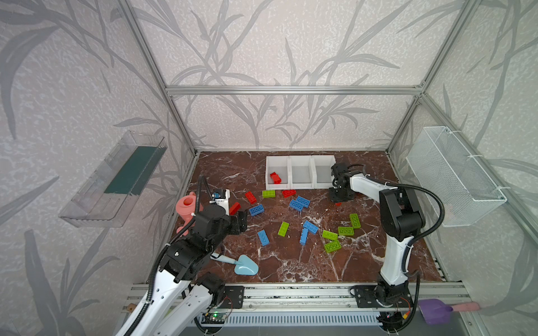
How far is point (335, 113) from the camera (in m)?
1.089
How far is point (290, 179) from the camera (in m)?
1.015
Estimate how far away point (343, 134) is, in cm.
119.8
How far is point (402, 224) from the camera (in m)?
0.537
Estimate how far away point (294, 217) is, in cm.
95.7
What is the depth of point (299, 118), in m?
1.113
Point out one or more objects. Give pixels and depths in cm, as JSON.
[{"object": "green lego right flat", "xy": [342, 230], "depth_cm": 89.6}, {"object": "red lego", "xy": [252, 199], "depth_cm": 99.8}, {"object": "red lego below bins", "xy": [287, 193], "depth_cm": 102.1}, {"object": "green lego upright", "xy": [356, 224], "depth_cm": 91.6}, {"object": "green lego", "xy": [266, 194], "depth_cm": 101.7}, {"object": "blue lego", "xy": [262, 235], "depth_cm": 89.8}]
